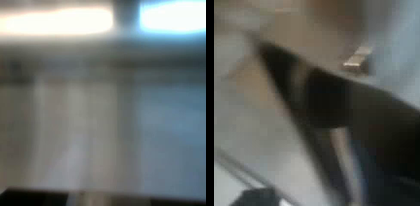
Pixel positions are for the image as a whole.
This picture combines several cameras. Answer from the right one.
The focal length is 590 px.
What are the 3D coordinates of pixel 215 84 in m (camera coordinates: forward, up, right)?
(0.304, 0.010, -0.050)

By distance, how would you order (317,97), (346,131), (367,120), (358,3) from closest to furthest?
(358,3) → (317,97) → (346,131) → (367,120)

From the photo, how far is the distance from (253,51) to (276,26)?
34mm

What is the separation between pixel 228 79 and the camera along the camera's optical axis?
28.4 centimetres

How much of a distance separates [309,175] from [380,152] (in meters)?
0.04

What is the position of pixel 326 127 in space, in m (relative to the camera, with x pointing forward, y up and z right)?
(0.255, -0.011, 0.004)

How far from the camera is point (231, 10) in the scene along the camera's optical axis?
0.718 feet

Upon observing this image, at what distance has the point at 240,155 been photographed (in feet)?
1.24

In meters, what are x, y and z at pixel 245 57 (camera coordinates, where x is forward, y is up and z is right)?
(0.245, 0.018, -0.029)

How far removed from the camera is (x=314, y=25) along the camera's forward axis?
0.18 metres

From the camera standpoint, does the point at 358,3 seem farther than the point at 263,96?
No

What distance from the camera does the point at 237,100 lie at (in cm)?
29.9

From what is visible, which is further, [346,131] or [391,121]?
[391,121]

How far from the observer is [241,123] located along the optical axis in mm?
325

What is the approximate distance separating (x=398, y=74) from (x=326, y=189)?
146 millimetres

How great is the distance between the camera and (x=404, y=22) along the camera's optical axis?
0.485 feet

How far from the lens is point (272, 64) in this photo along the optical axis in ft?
0.76

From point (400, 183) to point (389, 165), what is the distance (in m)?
0.03

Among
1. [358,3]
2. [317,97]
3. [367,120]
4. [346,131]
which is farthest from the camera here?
[367,120]

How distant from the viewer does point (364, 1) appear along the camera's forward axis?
15.4 centimetres

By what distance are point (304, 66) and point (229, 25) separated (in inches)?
1.39

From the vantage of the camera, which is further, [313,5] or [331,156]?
[331,156]
